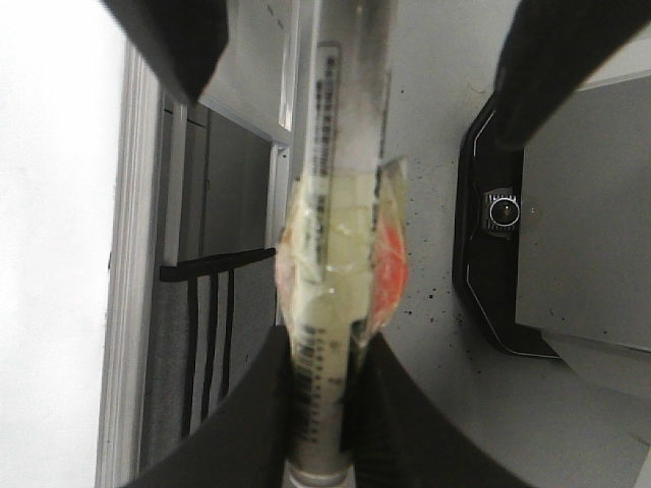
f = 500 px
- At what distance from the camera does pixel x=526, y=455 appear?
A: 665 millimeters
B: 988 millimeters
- B
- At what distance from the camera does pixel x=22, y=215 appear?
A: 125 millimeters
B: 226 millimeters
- B
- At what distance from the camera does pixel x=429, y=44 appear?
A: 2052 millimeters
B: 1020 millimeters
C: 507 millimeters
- B
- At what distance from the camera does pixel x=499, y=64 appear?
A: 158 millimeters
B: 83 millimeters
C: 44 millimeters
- B
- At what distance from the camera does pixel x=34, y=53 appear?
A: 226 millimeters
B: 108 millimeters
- A
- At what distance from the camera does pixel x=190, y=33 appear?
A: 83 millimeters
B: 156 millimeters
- A
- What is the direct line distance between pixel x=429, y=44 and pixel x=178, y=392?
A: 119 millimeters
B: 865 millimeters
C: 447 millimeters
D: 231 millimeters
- B
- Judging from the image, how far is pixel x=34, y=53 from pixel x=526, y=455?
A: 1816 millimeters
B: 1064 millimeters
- B
